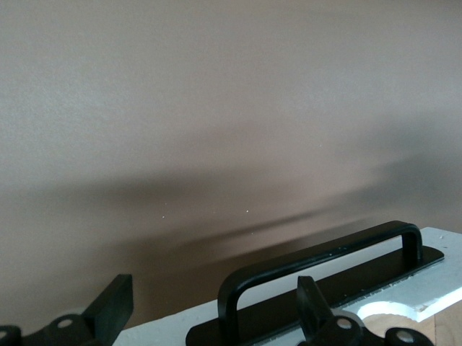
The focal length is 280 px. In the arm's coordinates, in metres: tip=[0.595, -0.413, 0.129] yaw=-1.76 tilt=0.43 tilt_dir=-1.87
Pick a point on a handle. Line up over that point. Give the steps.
Handle: pixel (249, 277)
Where the gripper would land: (167, 220)
Gap right in the image ≈ 0.024 m
Gap up in the image ≈ -0.005 m
Image right, in the arm's axes = (cos(yaw), sin(yaw)) = (cos(-1.76), sin(-1.76)) = (-0.188, -0.982)
Image up, in the arm's axes = (-sin(yaw), cos(yaw)) = (0.982, -0.188)
Move = gap right × image right + gap up × image up = 0.024 × (-0.188, -0.982) + (-0.005) × (0.982, -0.188) = (-0.009, -0.023) m
Target = tip + move = (0.595, -0.413) + (-0.009, -0.023) = (0.586, -0.436) m
Length of the move = √((-0.009)² + (-0.023)²) = 0.025 m
Lined up already (within 0.02 m)? 0.025 ≥ 0.02, so no
